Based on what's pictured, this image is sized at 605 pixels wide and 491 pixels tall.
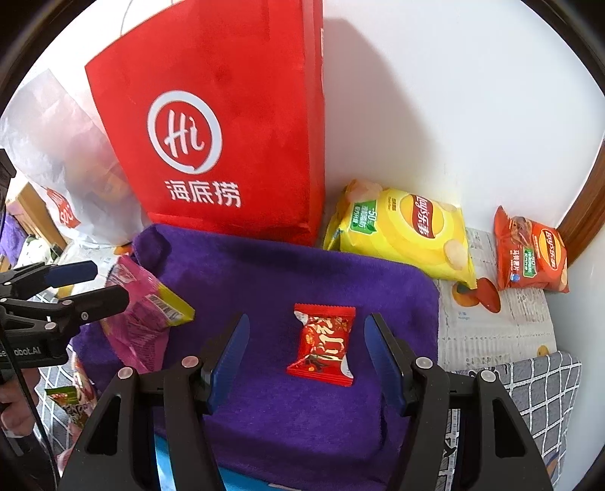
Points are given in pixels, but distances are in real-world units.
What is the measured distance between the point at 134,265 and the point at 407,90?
331mm

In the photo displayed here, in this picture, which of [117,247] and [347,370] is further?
[117,247]

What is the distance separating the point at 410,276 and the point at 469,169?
6.96 inches

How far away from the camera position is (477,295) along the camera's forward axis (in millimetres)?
231

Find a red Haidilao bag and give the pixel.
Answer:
(227, 132)

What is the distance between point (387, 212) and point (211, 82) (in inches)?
8.35

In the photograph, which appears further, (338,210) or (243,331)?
(338,210)

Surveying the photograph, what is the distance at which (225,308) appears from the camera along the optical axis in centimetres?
22.3

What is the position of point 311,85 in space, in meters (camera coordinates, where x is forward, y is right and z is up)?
(0.125, 0.003, 0.115)

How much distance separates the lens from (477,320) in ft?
0.690

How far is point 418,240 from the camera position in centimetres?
23.2

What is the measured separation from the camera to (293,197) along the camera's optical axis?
0.625 ft

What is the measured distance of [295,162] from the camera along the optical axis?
6.43 inches

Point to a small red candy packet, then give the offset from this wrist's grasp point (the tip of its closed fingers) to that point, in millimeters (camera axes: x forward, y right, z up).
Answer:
[323, 344], offset (51, 13, -34)

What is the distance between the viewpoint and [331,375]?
175mm

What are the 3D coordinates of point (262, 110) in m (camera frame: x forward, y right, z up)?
(0.133, -0.030, 0.098)

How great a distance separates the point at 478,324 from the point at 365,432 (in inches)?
6.88

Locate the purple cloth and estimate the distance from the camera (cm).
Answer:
(303,272), 23.5 cm

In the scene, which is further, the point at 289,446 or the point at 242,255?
the point at 242,255

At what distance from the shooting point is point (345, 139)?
0.817 ft
